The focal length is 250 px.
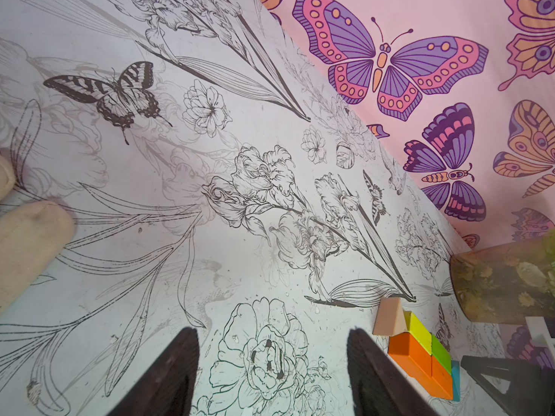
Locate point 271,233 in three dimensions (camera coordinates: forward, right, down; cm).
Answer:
(28.2, -0.8, 2.6)

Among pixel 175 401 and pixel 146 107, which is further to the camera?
pixel 146 107

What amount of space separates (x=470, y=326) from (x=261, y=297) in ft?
1.844

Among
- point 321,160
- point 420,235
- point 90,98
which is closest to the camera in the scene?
point 90,98

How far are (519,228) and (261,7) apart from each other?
81.5 centimetres

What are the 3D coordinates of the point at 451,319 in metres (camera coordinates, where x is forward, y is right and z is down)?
(0.515, 0.344, 0.207)

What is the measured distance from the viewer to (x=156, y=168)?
0.222m

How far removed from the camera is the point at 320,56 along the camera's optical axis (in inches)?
18.70

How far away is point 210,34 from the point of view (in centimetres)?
31.4

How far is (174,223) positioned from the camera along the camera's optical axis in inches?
8.59

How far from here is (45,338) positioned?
150 millimetres

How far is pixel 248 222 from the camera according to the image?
26.7 cm

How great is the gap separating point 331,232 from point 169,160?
223 millimetres

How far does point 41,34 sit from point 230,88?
171 millimetres

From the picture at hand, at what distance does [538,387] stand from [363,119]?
0.471m

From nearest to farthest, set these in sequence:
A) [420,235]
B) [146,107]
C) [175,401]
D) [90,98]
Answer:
1. [175,401]
2. [90,98]
3. [146,107]
4. [420,235]

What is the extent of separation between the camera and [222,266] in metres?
0.234

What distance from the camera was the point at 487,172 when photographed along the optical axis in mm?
585

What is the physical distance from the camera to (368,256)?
0.393 meters

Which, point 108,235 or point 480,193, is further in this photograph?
point 480,193

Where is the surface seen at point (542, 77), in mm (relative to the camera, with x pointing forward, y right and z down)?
(421, 442, -204)

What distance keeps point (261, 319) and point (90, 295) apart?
5.50 inches

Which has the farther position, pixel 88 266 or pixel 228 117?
pixel 228 117
